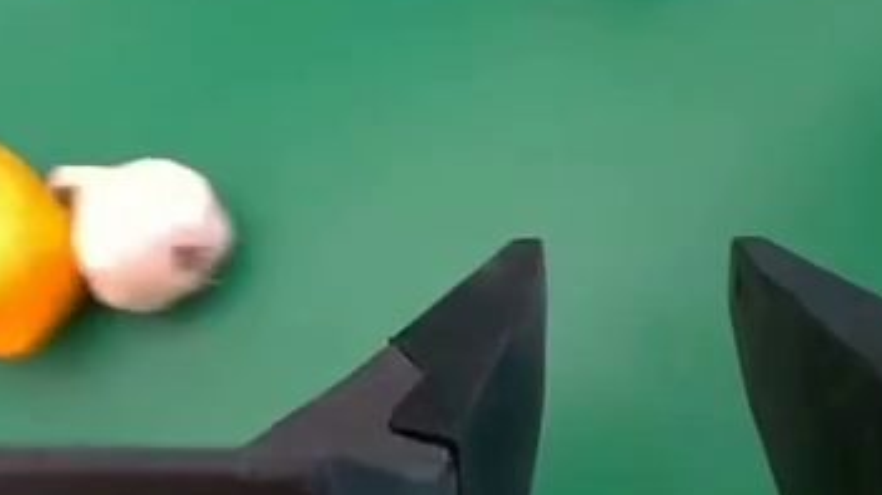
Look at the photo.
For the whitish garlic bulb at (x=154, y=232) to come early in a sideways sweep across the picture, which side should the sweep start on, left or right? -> left
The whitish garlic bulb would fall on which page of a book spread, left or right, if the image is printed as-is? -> left
